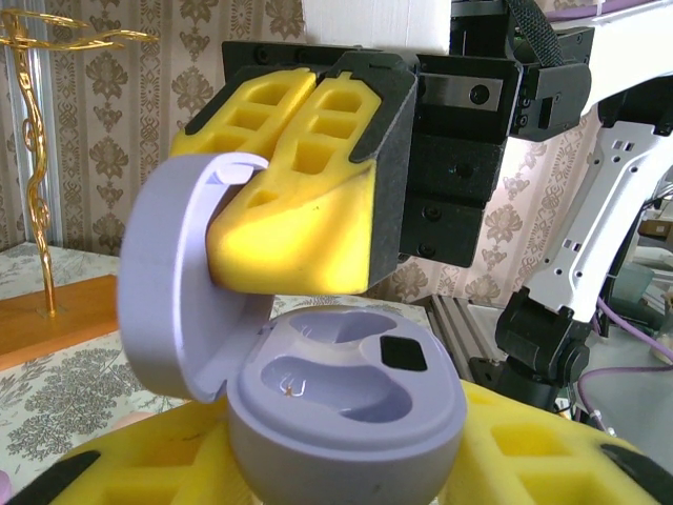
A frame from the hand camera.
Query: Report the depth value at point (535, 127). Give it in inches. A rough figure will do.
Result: 9 in
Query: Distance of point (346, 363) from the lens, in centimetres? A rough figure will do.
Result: 7 cm
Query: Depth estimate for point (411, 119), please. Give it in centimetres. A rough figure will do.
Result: 11 cm
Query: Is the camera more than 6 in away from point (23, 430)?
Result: yes
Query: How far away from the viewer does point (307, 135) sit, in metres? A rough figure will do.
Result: 0.10 m
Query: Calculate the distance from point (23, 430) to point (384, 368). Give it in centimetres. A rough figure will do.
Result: 42 cm
